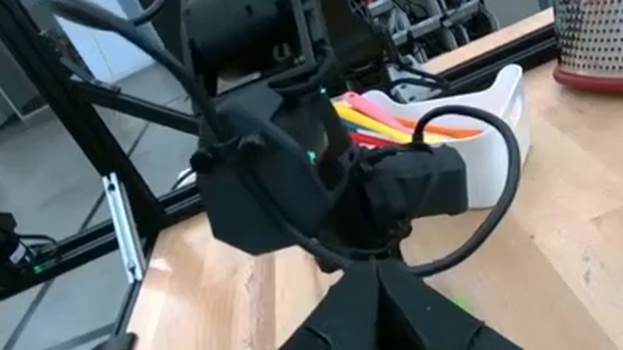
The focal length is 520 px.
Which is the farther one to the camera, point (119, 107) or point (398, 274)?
point (119, 107)

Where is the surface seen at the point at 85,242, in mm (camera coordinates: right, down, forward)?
(-345, 103, 790)

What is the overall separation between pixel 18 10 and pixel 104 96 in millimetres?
133

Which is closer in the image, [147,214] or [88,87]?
[88,87]

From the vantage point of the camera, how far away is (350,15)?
1.972ft

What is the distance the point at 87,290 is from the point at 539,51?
2570mm

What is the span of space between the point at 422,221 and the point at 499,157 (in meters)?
0.10

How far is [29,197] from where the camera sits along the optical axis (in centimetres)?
401.1

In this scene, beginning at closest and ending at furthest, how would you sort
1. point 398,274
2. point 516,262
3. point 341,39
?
point 398,274 → point 516,262 → point 341,39

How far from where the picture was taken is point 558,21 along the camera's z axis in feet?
1.87

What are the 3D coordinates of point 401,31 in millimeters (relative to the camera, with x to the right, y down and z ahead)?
(391, -620, 2253)

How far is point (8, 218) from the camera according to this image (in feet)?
2.63

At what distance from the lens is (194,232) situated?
70.9 centimetres

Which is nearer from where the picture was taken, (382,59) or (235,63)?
(235,63)

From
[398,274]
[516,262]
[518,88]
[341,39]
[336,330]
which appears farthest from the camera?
[341,39]

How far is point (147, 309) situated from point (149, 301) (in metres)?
0.01

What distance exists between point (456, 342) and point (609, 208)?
41.8 cm

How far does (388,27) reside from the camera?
2.26 m

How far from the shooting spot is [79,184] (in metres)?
3.76

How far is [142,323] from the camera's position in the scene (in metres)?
0.57

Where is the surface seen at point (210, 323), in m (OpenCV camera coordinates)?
(-0.102, 0.150, 0.517)

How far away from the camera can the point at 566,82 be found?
0.58 metres

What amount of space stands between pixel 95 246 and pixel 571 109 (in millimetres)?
665
